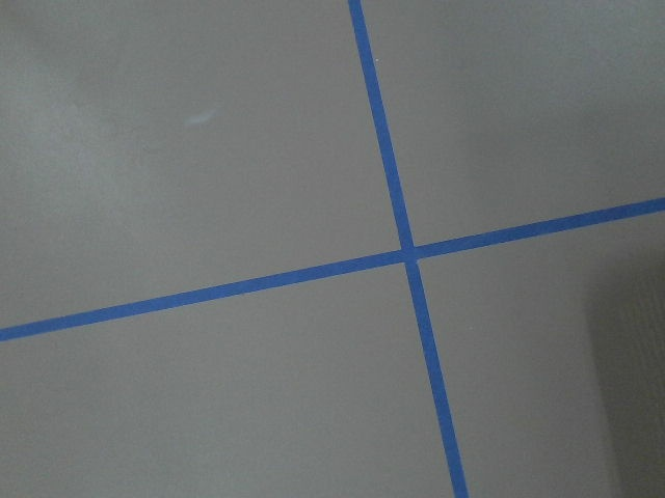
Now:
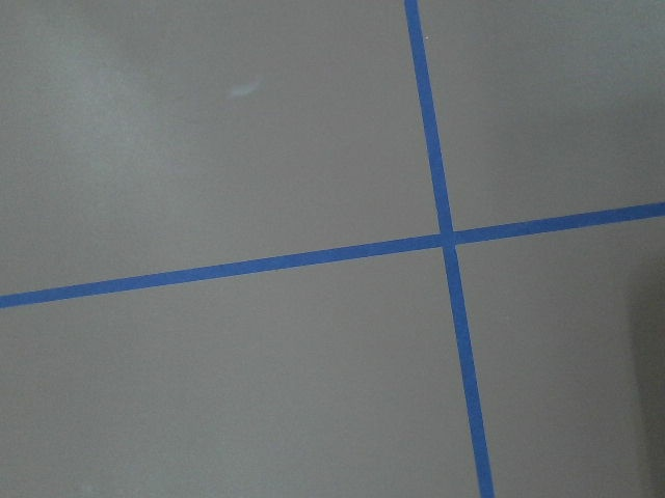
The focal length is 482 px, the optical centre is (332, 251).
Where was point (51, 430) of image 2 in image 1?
[21, 471]
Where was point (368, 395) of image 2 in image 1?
[340, 414]
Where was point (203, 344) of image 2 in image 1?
[172, 374]
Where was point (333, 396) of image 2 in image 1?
[305, 417]
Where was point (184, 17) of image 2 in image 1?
[137, 48]
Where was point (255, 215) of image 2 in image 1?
[218, 241]
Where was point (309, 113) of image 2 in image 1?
[266, 138]
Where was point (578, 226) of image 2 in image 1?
[533, 235]
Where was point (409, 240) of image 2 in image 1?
[372, 257]
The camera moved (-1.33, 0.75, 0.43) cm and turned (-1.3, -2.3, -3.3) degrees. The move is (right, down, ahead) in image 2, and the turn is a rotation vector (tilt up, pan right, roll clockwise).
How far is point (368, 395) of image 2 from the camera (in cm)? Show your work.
In image 1: (340, 414)
Lens distortion: small
Without the rotation = (340, 414) rotated by (1.3, 2.3, 3.3) degrees = (350, 403)
Shift in x = 350 - 368 = -18 px
Pixels from centre = 350 - 332 = 18 px
Depth = (focal length * move right - pixels from centre * move ahead) / shift = (482 * (-1.33) - 18 * 0.43) / (-18) = (-641.06 - 7.74) / (-18) = -648.8 / (-18) = 36.0 cm
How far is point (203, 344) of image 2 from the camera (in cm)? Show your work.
In image 1: (172, 374)
Lens distortion: small
Without the rotation = (172, 374) rotated by (1.3, 2.3, 3.3) degrees = (188, 352)
Shift in x = 188 - 203 = -15 px
Pixels from centre = 188 - 332 = -144 px
Depth = (focal length * move right - pixels from centre * move ahead) / shift = (482 * (-1.33) - (-144) * 0.43) / (-15) = (-641.06 - (-61.92)) / (-15) = -579.14 / (-15) = 38.6 cm
